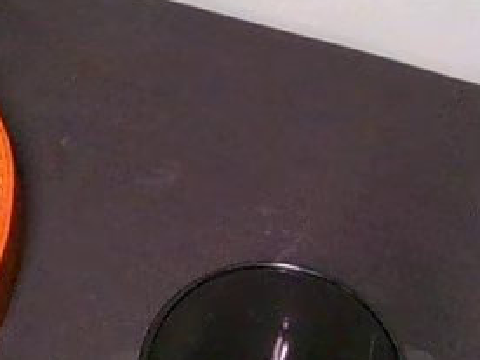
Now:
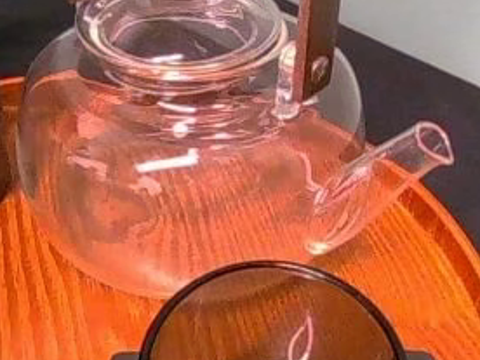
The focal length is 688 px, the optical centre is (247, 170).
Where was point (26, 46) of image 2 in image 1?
out of view
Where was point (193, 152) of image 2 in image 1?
out of view
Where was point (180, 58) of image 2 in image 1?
out of view
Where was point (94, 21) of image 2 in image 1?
out of view
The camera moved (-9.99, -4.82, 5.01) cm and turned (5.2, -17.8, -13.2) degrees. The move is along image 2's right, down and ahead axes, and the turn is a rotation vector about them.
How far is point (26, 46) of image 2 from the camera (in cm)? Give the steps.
Same point in image 1: out of view, so can't triangulate
Depth ~ 44.9 cm
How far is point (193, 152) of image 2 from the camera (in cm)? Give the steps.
Same point in image 1: out of view, so can't triangulate
Depth ~ 23.6 cm
